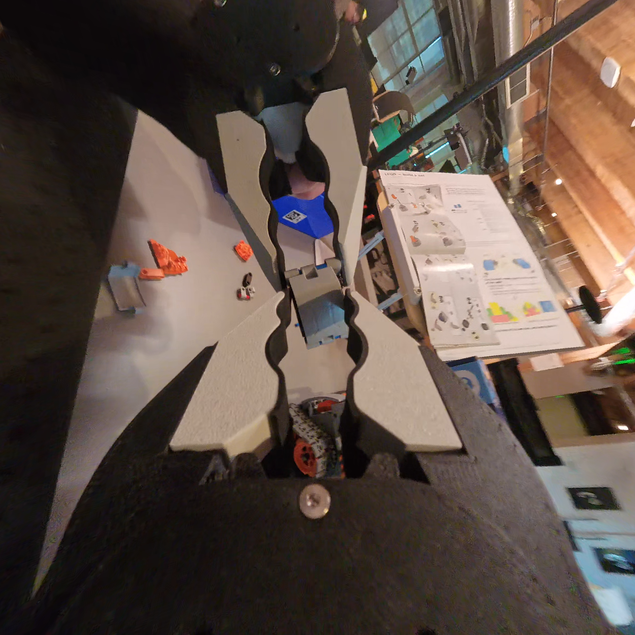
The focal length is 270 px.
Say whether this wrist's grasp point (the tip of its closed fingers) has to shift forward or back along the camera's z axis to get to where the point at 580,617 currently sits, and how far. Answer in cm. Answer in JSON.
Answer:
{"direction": "back", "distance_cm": 11.2}

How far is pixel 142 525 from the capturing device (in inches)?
1.81

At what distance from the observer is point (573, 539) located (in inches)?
191.15

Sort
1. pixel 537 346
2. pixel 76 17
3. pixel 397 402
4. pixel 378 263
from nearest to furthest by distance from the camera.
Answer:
pixel 397 402 < pixel 76 17 < pixel 537 346 < pixel 378 263

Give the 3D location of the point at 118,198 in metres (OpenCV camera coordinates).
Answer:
(-0.188, -0.112, 0.252)

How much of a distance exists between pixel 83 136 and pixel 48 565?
0.324 meters

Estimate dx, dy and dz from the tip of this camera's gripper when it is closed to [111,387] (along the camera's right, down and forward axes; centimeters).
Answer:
(-16.2, 7.0, 5.7)

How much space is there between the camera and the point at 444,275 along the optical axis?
1.550 feet

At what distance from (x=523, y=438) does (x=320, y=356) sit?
3.833ft

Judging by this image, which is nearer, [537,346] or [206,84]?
[206,84]

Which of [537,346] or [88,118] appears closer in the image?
[88,118]

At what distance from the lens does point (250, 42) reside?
136 millimetres

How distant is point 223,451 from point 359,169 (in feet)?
0.475

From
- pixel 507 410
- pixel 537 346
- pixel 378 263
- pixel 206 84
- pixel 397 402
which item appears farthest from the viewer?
pixel 378 263

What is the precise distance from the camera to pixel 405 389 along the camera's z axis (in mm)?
77

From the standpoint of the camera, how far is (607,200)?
4.526 metres

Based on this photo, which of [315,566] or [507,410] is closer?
[315,566]

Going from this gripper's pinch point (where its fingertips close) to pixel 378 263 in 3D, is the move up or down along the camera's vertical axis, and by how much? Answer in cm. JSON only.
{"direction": "up", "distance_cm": 56.6}

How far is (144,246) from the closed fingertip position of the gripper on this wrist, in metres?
0.221

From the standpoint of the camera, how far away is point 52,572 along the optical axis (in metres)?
0.044

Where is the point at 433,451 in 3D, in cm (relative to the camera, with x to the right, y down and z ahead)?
(2.7, 3.1, 6.2)

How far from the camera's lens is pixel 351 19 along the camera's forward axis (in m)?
3.649

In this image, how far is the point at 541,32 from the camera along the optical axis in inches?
156.04

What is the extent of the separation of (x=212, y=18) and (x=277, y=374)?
7.19 inches

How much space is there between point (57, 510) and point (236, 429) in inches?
7.77

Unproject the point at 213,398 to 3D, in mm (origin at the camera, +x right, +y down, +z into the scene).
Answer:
(-29, 22, 73)
